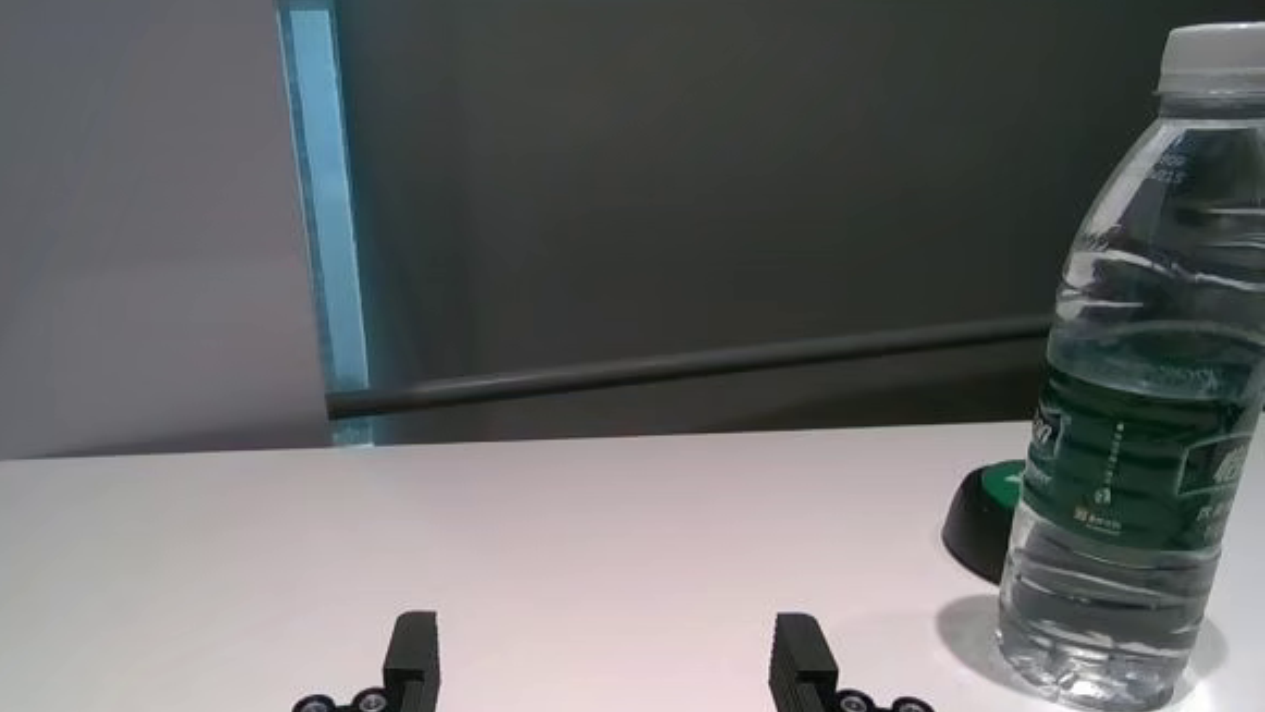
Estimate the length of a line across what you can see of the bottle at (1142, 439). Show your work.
Actual span: about 22.1 cm
Endpoints: (1090, 708), (1224, 25)
Span in the image = sqrt((1224 - 1090)^2 + (708 - 25)^2) = 696 px
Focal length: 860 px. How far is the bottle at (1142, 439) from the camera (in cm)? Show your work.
Distance from the camera = focal length * actual span / span in the image = 860 * 22.1 / 696 = 27.3 cm
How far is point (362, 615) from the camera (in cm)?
36.3
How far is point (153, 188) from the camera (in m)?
0.482
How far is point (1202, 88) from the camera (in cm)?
24.2
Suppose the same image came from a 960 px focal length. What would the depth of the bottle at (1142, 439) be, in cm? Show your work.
Distance from the camera = focal length * actual span / span in the image = 960 * 22.1 / 696 = 30.5 cm
